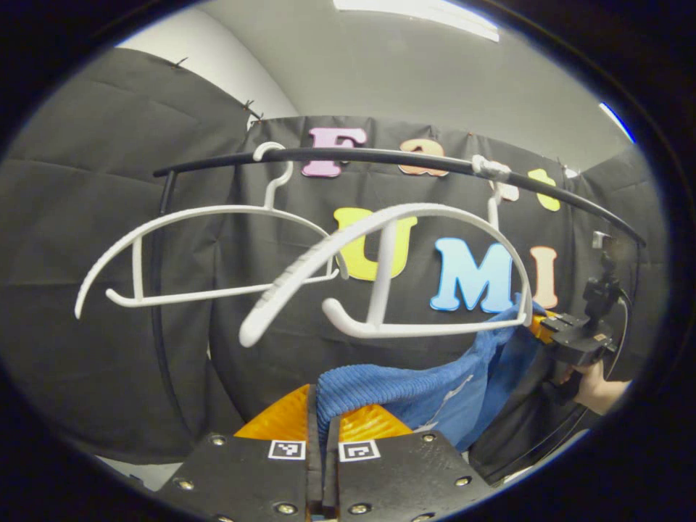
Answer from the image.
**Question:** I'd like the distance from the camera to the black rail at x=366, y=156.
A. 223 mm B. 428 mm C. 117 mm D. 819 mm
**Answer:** A. 223 mm

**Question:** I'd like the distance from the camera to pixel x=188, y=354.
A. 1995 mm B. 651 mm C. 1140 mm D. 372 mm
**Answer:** B. 651 mm

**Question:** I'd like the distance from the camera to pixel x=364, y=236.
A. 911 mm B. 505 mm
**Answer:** A. 911 mm

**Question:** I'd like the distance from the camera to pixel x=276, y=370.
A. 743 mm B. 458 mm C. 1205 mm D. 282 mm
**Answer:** A. 743 mm

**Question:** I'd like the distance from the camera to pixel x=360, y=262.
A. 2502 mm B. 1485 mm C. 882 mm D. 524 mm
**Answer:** C. 882 mm

